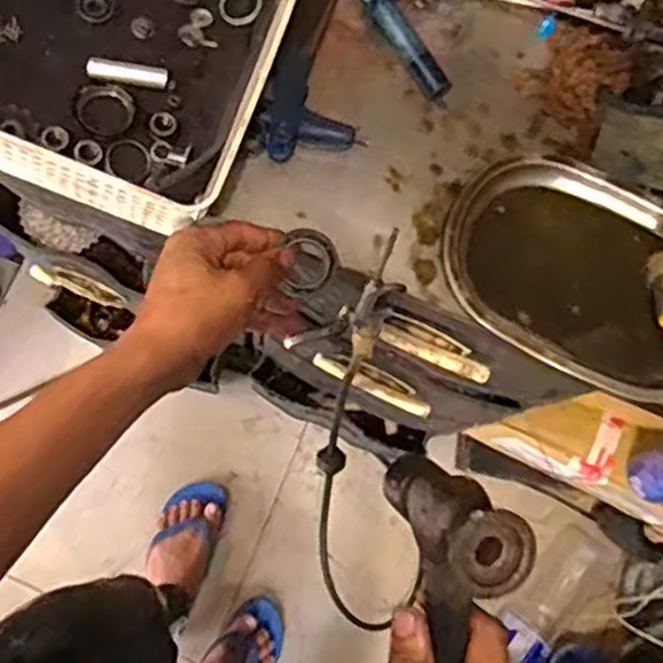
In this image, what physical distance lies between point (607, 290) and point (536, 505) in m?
0.88

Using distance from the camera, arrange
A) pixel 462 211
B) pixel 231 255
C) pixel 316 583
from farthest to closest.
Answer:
pixel 316 583 > pixel 462 211 > pixel 231 255

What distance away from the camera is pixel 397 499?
44.3 centimetres

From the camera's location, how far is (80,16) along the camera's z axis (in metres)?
0.59

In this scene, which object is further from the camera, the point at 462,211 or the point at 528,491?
the point at 528,491

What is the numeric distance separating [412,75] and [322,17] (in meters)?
0.09

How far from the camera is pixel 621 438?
3.467 feet

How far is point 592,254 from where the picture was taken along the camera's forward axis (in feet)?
2.07

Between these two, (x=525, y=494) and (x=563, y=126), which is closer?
(x=563, y=126)

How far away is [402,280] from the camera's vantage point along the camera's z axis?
0.60 meters

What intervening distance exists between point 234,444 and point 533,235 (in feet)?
3.00

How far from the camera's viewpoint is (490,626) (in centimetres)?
42.4

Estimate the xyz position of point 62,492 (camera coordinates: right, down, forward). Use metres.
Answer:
(-0.157, 0.093, 0.456)

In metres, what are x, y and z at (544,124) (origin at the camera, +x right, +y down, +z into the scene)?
(0.172, -0.169, 0.654)

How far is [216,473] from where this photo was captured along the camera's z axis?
4.684 ft

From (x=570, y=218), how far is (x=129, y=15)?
38.0 centimetres

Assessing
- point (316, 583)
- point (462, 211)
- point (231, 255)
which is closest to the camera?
point (231, 255)

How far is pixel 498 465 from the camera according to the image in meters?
1.40

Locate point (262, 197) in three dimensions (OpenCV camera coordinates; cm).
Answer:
(-5.5, -10.5, 61.3)

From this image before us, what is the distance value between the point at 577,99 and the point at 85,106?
1.282 feet

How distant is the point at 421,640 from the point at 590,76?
465 mm

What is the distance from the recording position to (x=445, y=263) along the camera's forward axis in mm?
608

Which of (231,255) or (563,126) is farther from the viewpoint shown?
(563,126)
